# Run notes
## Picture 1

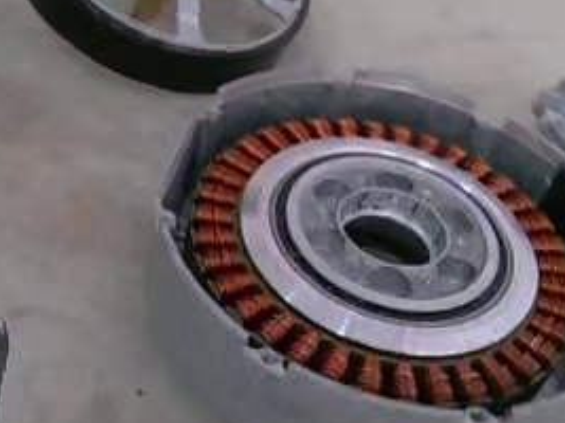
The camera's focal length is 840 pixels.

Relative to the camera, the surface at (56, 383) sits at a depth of fourteen centimetres.
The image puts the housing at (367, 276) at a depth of fifteen centimetres.
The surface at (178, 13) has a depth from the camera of twenty centimetres.
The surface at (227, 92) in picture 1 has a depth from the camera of eighteen centimetres.
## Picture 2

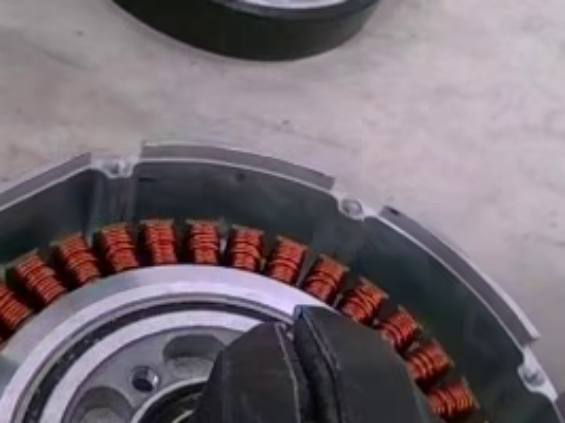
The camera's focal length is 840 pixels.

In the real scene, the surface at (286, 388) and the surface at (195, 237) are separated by five centimetres, point to point.
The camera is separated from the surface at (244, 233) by twelve centimetres.
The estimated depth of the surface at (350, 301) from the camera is twelve centimetres.
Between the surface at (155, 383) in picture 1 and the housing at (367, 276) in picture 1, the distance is four centimetres.
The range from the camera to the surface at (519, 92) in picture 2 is seventeen centimetres.
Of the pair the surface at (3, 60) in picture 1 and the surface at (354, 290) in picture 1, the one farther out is the surface at (3, 60) in picture 1.
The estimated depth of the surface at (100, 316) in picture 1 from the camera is sixteen centimetres.
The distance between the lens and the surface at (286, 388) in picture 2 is seven centimetres.
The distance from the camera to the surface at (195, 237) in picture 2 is twelve centimetres.
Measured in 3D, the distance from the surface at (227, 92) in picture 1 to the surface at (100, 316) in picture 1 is six centimetres.
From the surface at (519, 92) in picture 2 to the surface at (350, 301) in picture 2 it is eight centimetres.
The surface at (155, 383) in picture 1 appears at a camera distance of fifteen centimetres.
